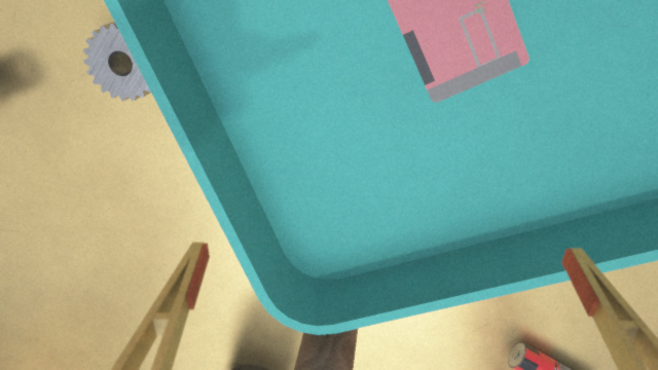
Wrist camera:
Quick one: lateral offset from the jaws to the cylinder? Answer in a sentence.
Seen from the wrist camera, the cylinder is offset from the fingertips by 1.6 centimetres left.
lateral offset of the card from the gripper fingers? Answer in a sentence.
Lining my fingers up with the card takes a sideways move of 5.2 centimetres right.
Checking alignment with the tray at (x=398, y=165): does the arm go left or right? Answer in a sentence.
To line up with the tray, the gripper must shift right.
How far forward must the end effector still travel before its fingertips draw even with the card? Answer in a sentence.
Along the gripper's pointing direction, the card lies ahead of the fingertips by 18.4 centimetres.
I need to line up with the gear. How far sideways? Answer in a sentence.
The left/right gap between the gripper fingers and the gear measures 13.5 centimetres left.
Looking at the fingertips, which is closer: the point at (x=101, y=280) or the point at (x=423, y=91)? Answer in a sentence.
Between the point at (x=101, y=280) and the point at (x=423, y=91), the end effector is closest to the point at (x=423, y=91).
